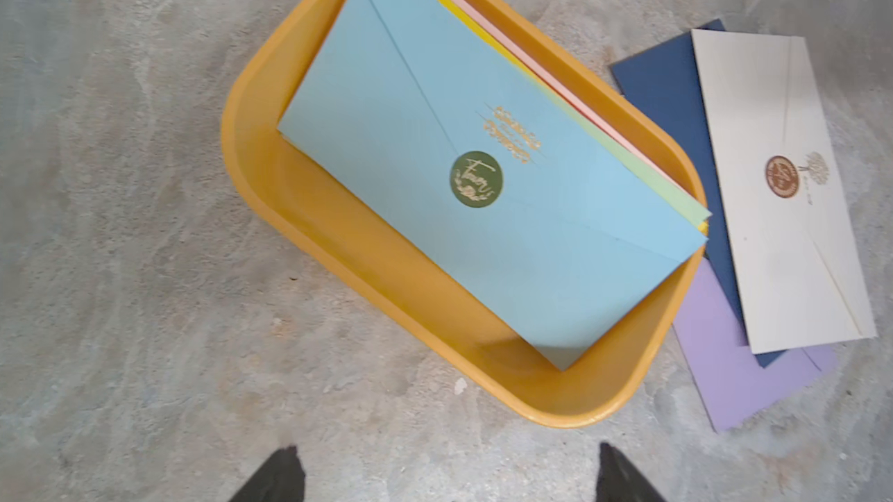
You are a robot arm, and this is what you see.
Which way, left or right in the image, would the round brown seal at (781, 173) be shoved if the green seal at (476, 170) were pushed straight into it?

right

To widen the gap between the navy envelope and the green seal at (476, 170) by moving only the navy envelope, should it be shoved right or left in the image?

right

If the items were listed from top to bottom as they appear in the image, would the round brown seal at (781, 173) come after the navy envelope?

yes

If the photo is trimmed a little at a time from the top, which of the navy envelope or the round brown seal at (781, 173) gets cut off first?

the navy envelope

